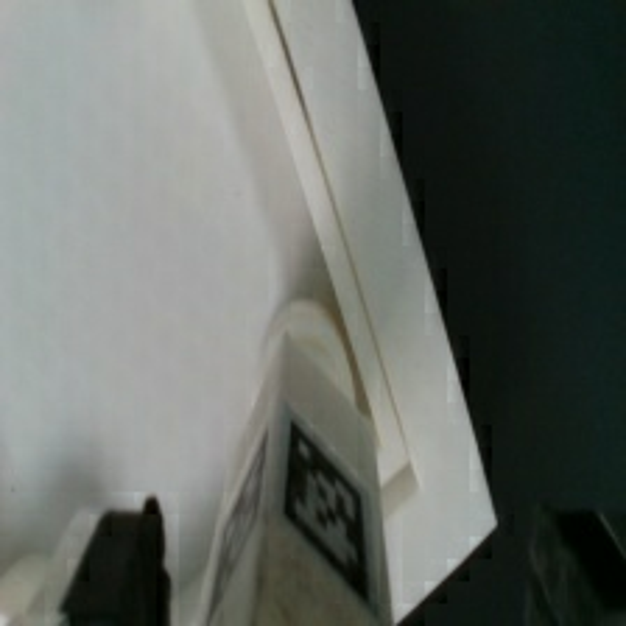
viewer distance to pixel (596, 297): 7 inches
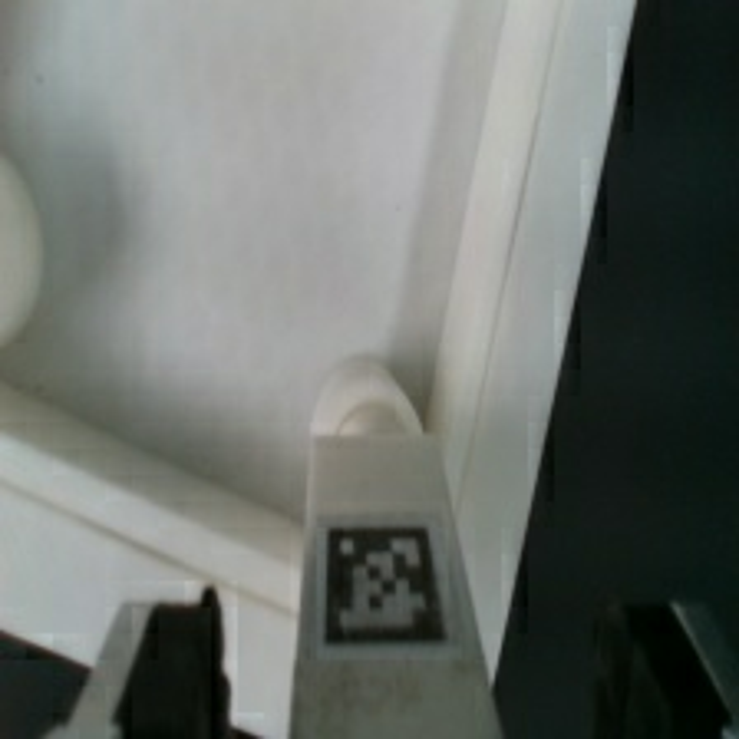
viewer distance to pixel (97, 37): 6 inches
